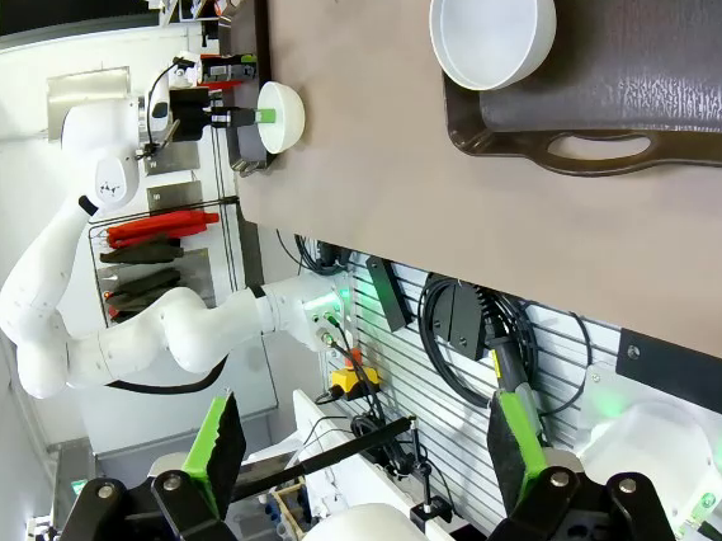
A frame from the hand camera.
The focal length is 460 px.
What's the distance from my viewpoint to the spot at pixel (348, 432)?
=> 106.0 cm
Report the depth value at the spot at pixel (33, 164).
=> 300.2 cm
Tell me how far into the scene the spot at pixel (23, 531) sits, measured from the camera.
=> 244.2 cm
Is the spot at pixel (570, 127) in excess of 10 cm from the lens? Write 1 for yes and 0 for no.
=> 1
